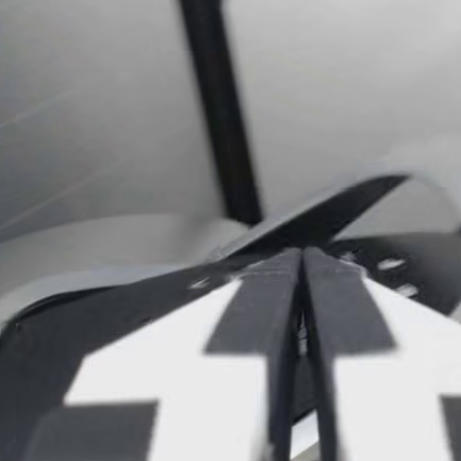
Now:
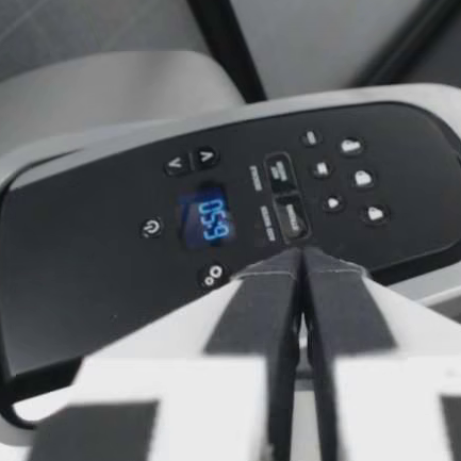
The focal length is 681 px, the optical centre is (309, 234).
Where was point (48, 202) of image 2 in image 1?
[64, 324]
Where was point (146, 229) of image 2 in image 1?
hidden
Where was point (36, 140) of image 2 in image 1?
[61, 275]
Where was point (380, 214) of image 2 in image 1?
hidden
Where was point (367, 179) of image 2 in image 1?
hidden
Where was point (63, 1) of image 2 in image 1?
[105, 182]
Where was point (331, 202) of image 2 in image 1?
hidden
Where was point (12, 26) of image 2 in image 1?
[52, 194]
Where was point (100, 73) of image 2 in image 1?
[136, 228]
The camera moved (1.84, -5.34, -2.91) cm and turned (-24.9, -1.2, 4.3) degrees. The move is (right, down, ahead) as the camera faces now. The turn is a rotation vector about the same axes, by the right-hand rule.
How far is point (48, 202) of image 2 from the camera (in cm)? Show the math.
In image 1: (64, 324)
Lens distortion: small
Without the rotation = (64, 324) rotated by (24.9, 1.2, -4.3) degrees = (69, 40)
Shift in y = 40 - 202 = -162 px
Pixels from centre = 40 - 234 = -194 px
Depth = (focal length * move down - pixels from centre * move ahead) / shift = (681 * (-5.34) - (-194) * (-2.91)) / (-162) = (-3636.54 - 564.54) / (-162) = -4201.08 / (-162) = 25.9 cm
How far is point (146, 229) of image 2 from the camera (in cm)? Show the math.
In image 1: hidden, so can't triangulate
Depth by eye ~ 24.3 cm
